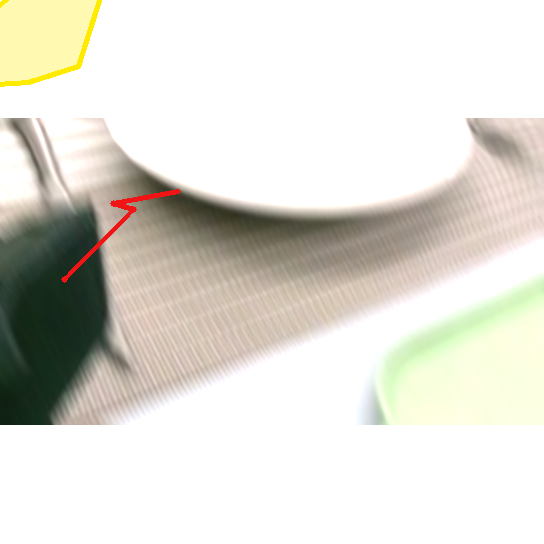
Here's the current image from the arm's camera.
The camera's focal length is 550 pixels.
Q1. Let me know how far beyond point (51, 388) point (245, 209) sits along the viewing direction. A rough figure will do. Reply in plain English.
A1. Point (245, 209) is more remote from the camera than point (51, 388) by 22 centimetres.

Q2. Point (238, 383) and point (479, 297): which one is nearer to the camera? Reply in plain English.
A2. In the depth comparison of point (238, 383) and point (479, 297), the closer one is point (238, 383).

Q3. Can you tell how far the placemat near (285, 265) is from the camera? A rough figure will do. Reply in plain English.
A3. The placemat near (285, 265) sits 27 centimetres from the camera.

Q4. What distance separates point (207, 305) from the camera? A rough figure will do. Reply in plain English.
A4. Point (207, 305) sits 25 centimetres from the camera.

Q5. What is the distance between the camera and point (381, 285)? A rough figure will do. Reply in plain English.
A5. By my estimate, point (381, 285) is 26 centimetres from the camera.

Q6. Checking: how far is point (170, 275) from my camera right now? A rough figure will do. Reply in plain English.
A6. The scene depth at point (170, 275) is 26 centimetres.

